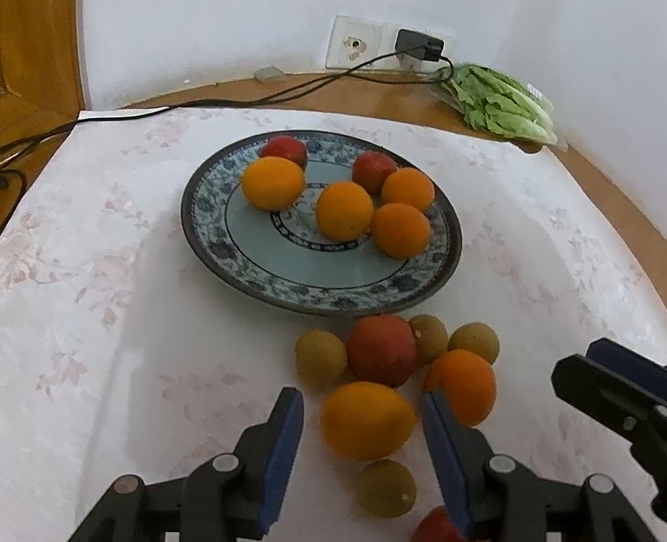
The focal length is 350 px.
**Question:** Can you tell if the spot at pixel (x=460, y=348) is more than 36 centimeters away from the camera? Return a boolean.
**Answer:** false

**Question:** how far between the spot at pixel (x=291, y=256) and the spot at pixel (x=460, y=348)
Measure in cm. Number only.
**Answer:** 10.2

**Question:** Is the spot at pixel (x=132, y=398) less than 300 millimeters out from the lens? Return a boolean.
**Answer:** true

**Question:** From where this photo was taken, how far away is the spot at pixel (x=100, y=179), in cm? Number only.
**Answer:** 21.7

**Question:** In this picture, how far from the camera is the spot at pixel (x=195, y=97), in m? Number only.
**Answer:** 0.344

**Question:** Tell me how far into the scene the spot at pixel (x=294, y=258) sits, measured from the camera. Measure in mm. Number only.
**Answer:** 190

